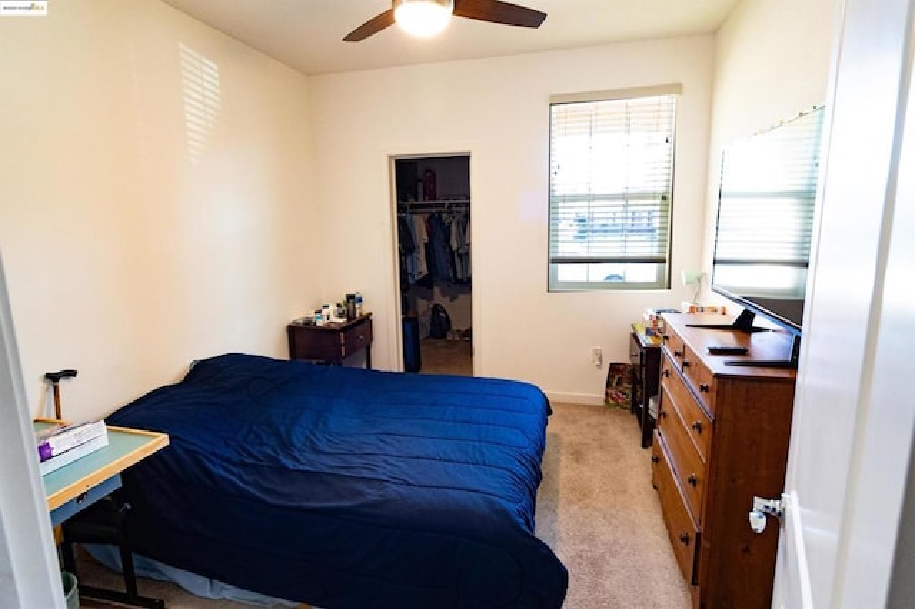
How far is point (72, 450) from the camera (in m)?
1.56
